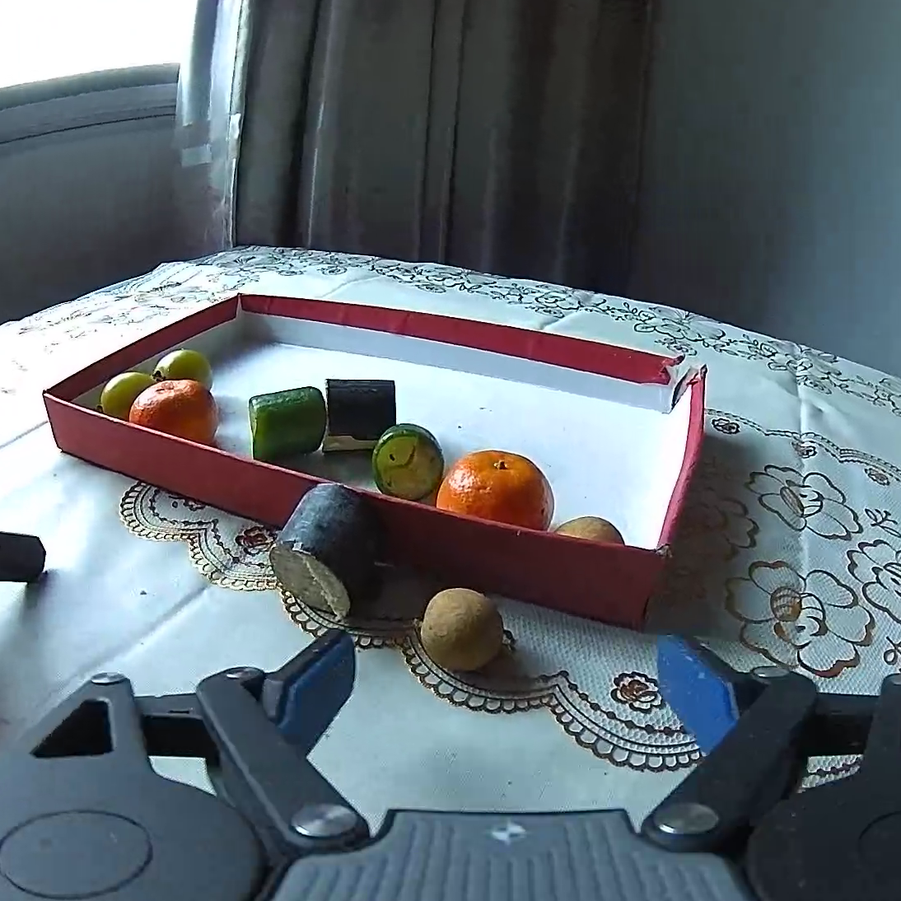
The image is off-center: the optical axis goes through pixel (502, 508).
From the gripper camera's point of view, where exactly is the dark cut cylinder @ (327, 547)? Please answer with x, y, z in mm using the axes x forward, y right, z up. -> 189, -56, -17
